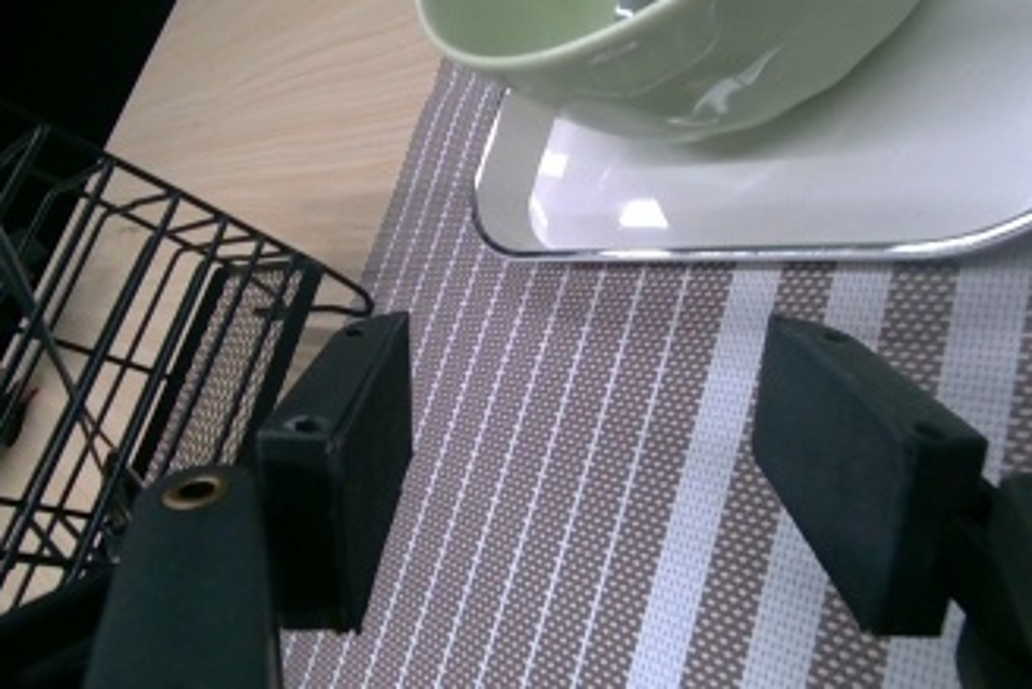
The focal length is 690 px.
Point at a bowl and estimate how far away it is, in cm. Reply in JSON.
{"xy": [687, 70], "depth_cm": 11.9}
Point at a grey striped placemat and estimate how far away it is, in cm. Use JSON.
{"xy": [599, 564], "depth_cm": 15.2}
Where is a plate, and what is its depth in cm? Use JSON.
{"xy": [983, 121], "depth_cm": 13.2}
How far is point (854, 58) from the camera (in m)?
0.133
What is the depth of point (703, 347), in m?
0.156
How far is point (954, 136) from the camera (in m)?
0.135
